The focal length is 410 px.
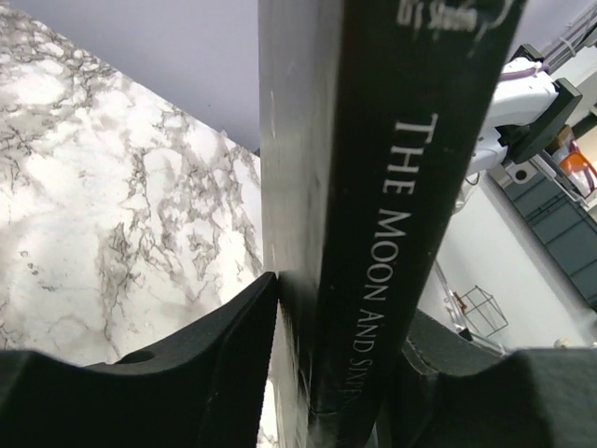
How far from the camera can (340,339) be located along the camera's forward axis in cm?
7.7

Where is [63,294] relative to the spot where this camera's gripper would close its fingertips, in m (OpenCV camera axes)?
(-0.202, 0.038, 0.205)

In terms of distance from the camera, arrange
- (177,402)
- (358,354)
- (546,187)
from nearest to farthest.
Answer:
(177,402) → (358,354) → (546,187)

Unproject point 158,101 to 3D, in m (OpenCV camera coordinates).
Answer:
(-0.214, -0.189, 0.647)

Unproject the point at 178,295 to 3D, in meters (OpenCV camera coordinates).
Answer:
(-0.123, 0.074, 0.432)

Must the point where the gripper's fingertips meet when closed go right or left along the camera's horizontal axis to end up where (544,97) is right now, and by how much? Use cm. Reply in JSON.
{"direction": "right", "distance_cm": 26.2}

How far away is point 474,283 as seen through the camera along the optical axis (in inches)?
108.19

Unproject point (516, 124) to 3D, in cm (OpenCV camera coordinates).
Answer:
(26.3, -12.0, 46.3)

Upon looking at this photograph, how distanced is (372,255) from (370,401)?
45 mm

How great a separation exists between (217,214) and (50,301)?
25.0 centimetres

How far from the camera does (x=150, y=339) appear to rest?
38.0 centimetres

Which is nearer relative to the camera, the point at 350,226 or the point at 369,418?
the point at 350,226

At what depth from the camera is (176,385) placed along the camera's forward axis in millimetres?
55

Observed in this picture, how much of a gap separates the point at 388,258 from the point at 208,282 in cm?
42.9

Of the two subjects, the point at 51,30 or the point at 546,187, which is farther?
the point at 546,187

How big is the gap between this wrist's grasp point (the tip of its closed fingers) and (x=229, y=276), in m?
0.37

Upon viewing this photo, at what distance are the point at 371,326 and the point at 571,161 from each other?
10.778 feet

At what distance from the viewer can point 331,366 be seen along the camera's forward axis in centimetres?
8.2

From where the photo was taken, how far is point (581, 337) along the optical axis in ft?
7.23

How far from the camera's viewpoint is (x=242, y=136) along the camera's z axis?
76.4 centimetres

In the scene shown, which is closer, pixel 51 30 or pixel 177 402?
pixel 177 402

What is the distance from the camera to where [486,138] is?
0.49m

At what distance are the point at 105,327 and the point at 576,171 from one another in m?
3.14

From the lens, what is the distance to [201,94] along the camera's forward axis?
703 mm

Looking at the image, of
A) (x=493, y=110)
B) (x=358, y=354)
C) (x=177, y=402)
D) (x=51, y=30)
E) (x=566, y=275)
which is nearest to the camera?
(x=177, y=402)

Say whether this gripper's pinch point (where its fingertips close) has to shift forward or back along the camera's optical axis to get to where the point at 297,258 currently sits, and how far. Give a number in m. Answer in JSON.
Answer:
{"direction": "back", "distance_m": 0.054}

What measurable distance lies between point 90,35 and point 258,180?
321mm
